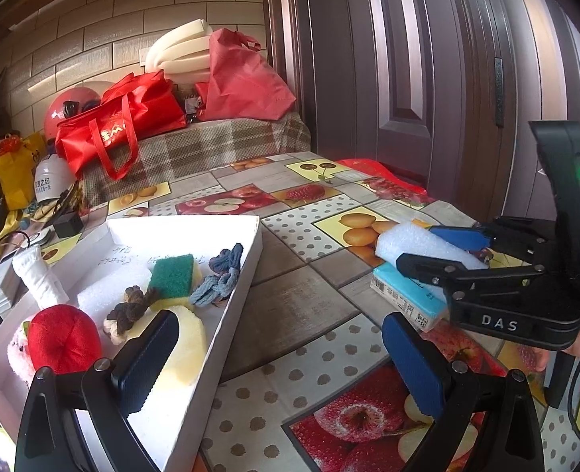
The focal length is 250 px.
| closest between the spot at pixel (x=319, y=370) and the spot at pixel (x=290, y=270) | The spot at pixel (x=319, y=370). |
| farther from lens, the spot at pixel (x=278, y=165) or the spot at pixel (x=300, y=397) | The spot at pixel (x=278, y=165). |
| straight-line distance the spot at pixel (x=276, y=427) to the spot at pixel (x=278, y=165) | 54 cm. |
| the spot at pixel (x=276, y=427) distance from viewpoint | 12 cm. |
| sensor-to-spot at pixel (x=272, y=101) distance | 65 cm. |
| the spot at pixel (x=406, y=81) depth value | 58 cm. |
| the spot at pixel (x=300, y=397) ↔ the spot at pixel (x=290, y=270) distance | 14 cm. |
